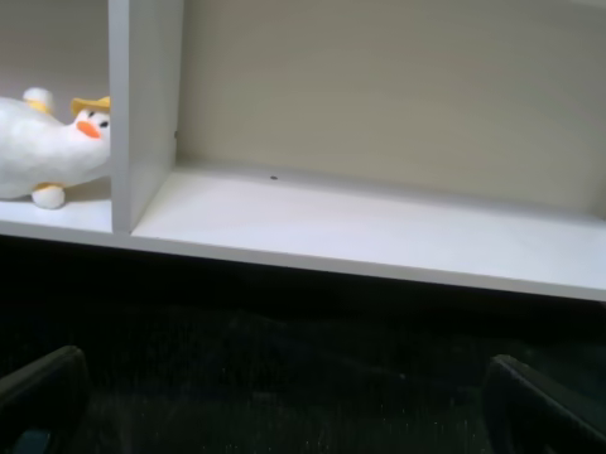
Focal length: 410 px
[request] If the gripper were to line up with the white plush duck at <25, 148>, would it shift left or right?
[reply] left
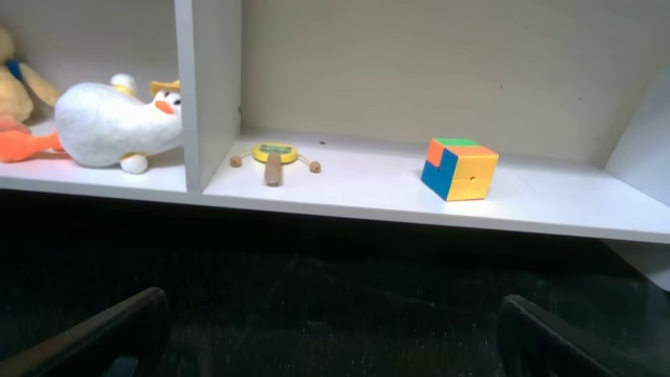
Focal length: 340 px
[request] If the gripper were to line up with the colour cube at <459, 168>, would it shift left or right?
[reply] right
